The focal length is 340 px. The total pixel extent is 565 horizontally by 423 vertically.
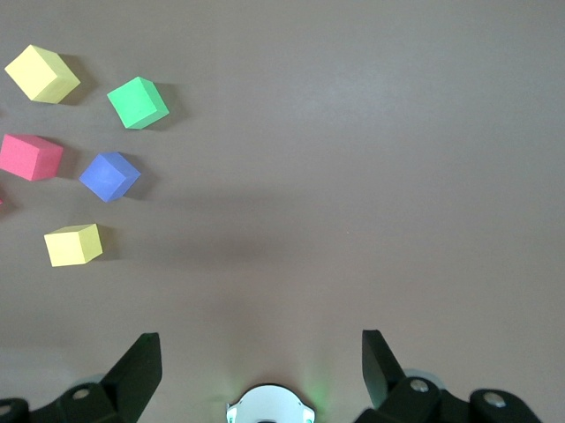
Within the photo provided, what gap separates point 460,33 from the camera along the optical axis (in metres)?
0.566

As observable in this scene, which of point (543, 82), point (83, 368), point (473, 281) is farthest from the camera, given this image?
point (83, 368)

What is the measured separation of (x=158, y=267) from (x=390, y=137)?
504 mm

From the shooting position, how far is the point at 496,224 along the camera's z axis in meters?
0.635

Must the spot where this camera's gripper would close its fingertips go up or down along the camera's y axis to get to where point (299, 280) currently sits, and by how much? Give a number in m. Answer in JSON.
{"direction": "down", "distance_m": 0.073}

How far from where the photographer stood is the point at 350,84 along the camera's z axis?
589 mm

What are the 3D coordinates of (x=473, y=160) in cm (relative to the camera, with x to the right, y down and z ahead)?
(34.1, -9.4, 61.1)

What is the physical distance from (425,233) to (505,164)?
186 mm

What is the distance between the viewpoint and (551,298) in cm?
66.4

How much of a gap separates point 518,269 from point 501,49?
402mm

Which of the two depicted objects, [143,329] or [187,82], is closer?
[187,82]

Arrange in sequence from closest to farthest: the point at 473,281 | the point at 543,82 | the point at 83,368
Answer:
the point at 543,82
the point at 473,281
the point at 83,368

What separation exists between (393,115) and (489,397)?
0.565m

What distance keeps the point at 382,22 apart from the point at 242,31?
0.774 ft

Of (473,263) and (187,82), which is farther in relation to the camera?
(473,263)

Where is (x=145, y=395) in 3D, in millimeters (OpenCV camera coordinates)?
(-53, 69, 128)

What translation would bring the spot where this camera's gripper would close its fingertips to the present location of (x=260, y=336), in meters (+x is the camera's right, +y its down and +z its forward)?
(-0.038, 0.193, 0.535)

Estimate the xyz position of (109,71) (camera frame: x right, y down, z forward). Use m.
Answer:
(-0.306, -0.248, 0.594)

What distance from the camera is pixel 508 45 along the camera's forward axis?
0.568 metres

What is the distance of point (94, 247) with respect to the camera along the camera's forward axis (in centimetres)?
63.9

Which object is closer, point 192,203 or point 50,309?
point 192,203

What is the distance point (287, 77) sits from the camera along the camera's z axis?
1.932ft

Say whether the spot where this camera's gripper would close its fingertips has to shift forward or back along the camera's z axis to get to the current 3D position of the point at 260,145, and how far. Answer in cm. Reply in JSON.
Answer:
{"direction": "forward", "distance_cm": 45.2}

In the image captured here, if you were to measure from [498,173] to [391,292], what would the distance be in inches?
11.60

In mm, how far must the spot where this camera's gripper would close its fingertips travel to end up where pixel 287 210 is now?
481

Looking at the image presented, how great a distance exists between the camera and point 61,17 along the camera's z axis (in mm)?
576

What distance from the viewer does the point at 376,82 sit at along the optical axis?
0.587 m
